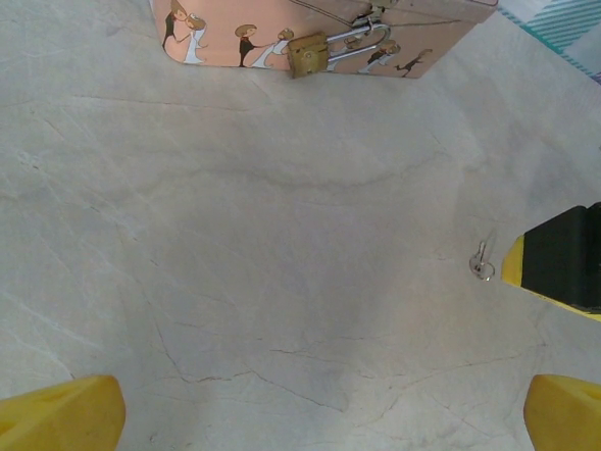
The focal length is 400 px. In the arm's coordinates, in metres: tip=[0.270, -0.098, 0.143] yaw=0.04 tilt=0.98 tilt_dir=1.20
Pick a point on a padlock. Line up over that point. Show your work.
Padlock: pixel (307, 53)
Spot straight below the gripper: (189, 411)
Error right in the picture ~ 0.040 m
Error up in the picture ~ 0.217 m
Picture right, in the arm's axes = (cos(yaw), sin(yaw)) = (cos(0.04), sin(0.04)) = (0.999, 0.040)
Picture up, in the arm's axes = (-sin(yaw), cos(yaw)) = (-0.040, 0.999)
Move = error right * picture right + error up * picture up = 0.040 * (0.999, 0.040) + 0.217 * (-0.040, 0.999) = (0.031, 0.218) m
Target = tip + move = (0.270, -0.098) + (0.031, 0.218) = (0.301, 0.120) m
Distance to move = sqrt(0.031**2 + 0.218**2) = 0.220 m
Lined up before the move (within 0.02 m)? 0.220 >= 0.02, so no
